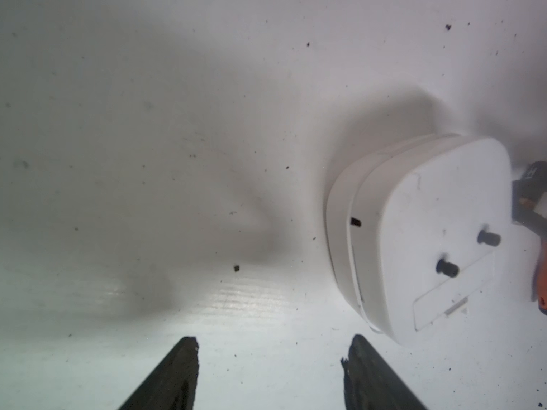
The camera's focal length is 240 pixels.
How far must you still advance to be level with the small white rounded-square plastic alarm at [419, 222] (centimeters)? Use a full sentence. Looking down the gripper's axis, the fingertips are behind the small white rounded-square plastic alarm at [419, 222] by 2.6 cm.
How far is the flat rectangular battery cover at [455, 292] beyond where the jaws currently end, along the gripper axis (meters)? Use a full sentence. The remaining forward travel before the fingers are even with the flat rectangular battery cover at [455, 292] is 0.028 m.
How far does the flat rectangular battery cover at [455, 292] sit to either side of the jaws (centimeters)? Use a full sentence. The lateral offset of the flat rectangular battery cover at [455, 292] from the gripper fingertips is 9.1 cm to the right.
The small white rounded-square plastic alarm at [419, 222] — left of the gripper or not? no
